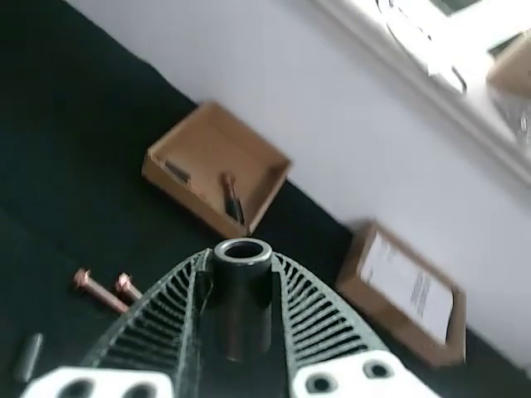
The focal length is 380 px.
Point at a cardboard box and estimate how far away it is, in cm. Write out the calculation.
Pixel: (211, 144)
Opposite edges: (169, 131), (268, 205)
Size in the image = sqrt((268 - 169)^2 + (205 - 131)^2) = 124 px
Physical size: about 16.5 cm
Depth = focal length * physical size / size in the image = 380 * 16.5 / 124 = 50.6 cm
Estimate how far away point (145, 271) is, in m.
0.417
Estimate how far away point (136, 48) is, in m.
0.594
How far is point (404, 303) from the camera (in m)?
0.521
